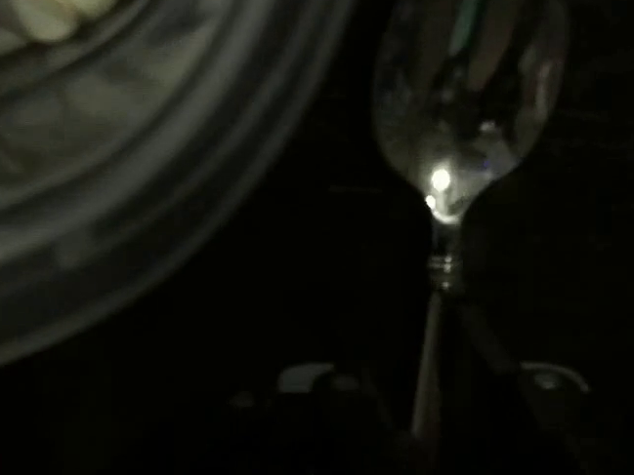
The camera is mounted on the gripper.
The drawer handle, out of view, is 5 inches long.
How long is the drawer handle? 5 inches
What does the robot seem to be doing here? Probably picking up or placing a spoon
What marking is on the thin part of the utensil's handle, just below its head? Raised rings or bands
Looking at this photo, what's the depth of the spot at (464, 22)? [cm] 13.9
From the camera, how far is the spot at (395, 52)? [cm] 14.1
How far back from the lens is the silver spoon at pixel (473, 70)? [cm] 14.2
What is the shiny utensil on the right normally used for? Eating or stirring food
